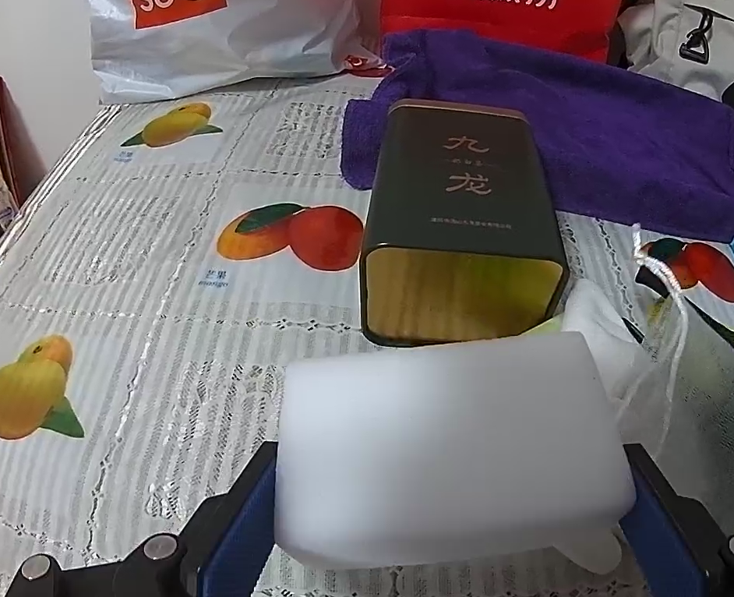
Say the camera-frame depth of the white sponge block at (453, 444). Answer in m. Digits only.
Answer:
0.100
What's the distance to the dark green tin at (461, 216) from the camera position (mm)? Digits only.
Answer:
180
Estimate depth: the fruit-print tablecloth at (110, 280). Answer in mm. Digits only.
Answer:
247
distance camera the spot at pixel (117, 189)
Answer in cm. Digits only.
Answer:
30.3
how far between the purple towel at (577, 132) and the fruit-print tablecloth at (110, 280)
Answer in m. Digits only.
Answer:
0.352
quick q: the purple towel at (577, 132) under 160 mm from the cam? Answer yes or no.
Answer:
No.
